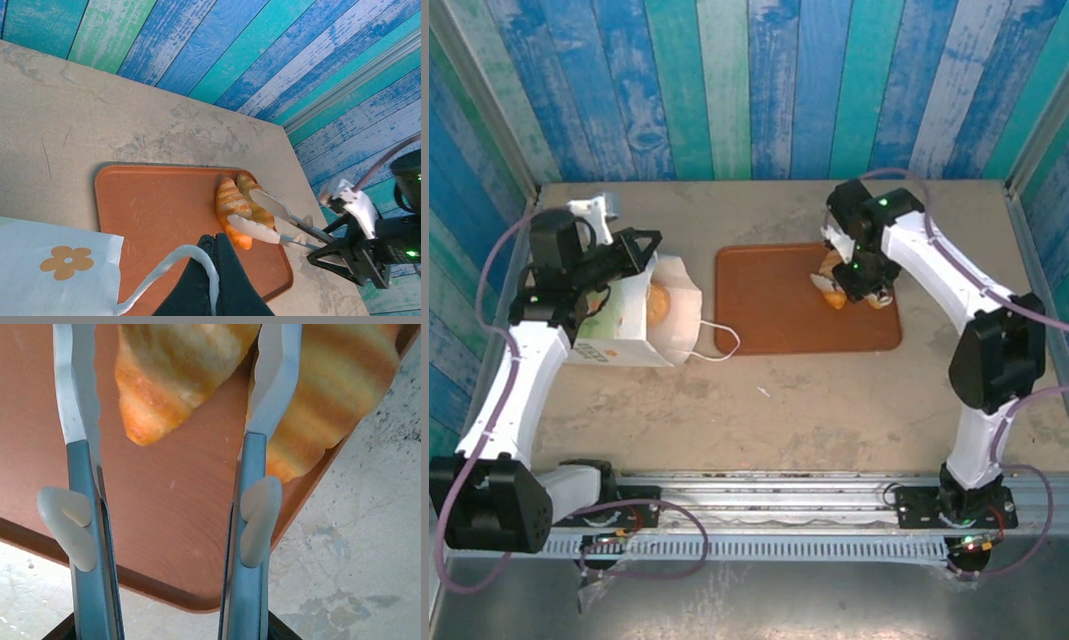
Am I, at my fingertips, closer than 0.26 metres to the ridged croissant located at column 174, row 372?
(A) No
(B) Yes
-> B
